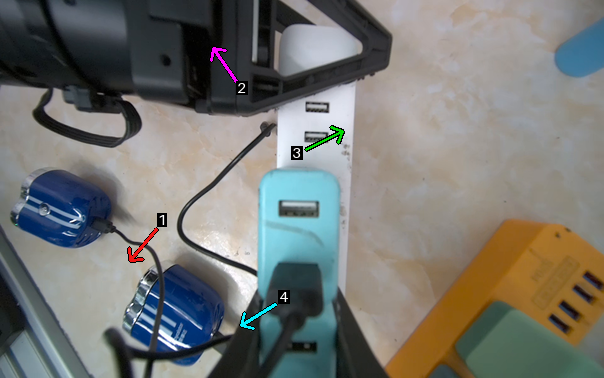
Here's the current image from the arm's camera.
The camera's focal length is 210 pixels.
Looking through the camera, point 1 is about 19.9 centimetres away.
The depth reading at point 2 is 7.9 centimetres.
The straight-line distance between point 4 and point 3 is 9.0 centimetres.
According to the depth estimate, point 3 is 10.8 centimetres from the camera.
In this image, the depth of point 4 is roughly 7.4 centimetres.
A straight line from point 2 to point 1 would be 20.8 centimetres long.
